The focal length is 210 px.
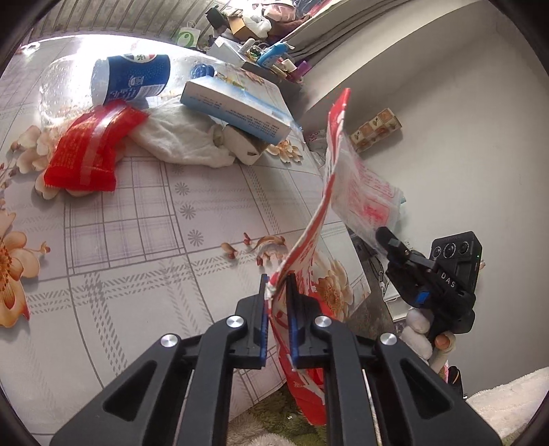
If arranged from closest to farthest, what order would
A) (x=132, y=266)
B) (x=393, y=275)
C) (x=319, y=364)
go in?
(x=319, y=364), (x=132, y=266), (x=393, y=275)

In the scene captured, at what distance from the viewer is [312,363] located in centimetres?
6.4

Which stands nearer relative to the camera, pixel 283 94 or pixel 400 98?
pixel 283 94

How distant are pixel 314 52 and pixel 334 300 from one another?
5.314 feet

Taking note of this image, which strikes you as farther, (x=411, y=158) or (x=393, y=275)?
(x=411, y=158)

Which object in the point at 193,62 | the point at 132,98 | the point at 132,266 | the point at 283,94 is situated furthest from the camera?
the point at 283,94

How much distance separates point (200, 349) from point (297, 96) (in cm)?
159.5

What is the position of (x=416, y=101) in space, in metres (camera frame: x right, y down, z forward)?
(1.194, -1.091, 1.217)

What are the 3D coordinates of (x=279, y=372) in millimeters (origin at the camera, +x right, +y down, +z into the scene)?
(4, 124, 156)

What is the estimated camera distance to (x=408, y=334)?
7.24 inches

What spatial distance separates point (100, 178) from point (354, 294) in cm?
33.3

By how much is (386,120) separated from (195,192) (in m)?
1.609

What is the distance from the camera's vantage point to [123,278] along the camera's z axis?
11.5 centimetres

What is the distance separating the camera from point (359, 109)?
1.422 metres

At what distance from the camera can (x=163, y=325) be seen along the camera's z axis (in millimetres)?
119

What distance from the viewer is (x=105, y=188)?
4.82 inches

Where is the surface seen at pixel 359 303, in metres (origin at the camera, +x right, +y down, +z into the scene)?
(0.131, 0.110, 0.294)

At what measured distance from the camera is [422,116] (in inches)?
48.19

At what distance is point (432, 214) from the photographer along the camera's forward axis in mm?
1346

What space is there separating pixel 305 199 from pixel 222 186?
5.74 inches

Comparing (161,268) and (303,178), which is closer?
(161,268)

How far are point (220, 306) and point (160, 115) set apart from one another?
201 millimetres

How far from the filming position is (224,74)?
13.49 inches
